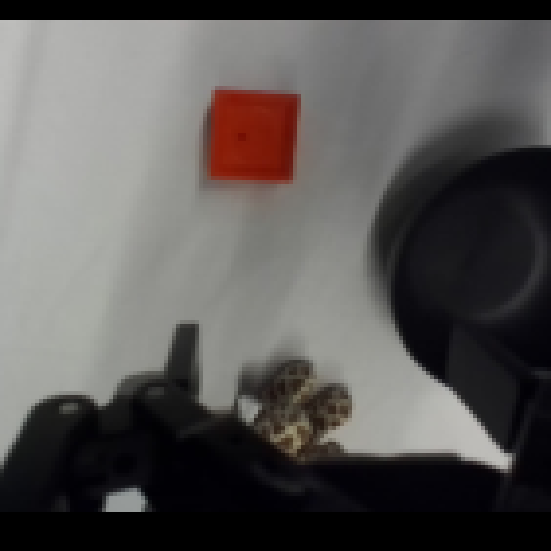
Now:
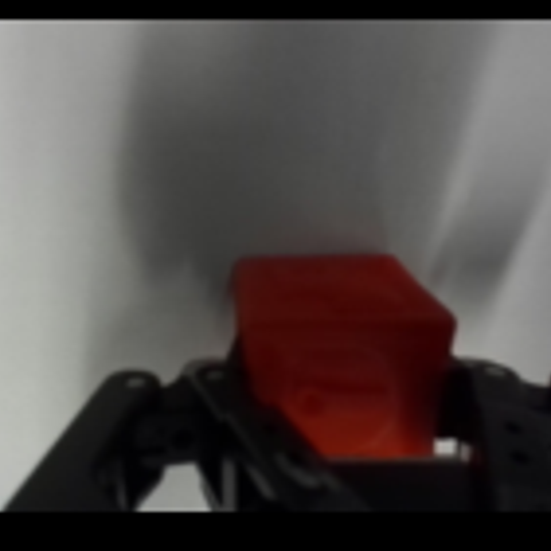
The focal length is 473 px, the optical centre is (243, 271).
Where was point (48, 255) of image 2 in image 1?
[119, 77]
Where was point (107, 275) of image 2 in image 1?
[146, 91]
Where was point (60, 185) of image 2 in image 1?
[131, 41]
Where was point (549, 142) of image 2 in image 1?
[356, 49]
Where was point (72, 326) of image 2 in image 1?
[123, 118]
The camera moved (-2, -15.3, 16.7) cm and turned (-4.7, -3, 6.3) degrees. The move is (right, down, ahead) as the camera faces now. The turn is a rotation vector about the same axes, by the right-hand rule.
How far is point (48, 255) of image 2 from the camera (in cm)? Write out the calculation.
Match in image 1: (119, 77)
Lens distortion: small
With the camera's turn undone = (119, 77) rotated by (4.7, 3, -6.3) degrees = (118, 47)
Disparity in y = 47 − 255 = -208 px
Pixels from centre = 47 − 271 = -224 px
Depth = (focal length × move down − pixels from centre × move ahead) / disparity = (473 × (-15.3) − (-224) × 16.7) / (-208) = (-7236.9 − (-3740.8)) / (-208) = -3496.1 / (-208) = 16.8 cm
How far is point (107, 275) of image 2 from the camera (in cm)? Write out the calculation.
Match in image 1: (146, 91)
Lens distortion: small
With the camera's turn undone = (146, 91) rotated by (4.7, 3, -6.3) degrees = (147, 58)
Disparity in y = 58 − 275 = -217 px
Pixels from centre = 58 − 271 = -213 px
Depth = (focal length × move down − pixels from centre × move ahead) / disparity = (473 × (-15.3) − (-213) × 16.7) / (-217) = (-7236.9 − (-3557.1)) / (-217) = -3679.8 / (-217) = 17.0 cm
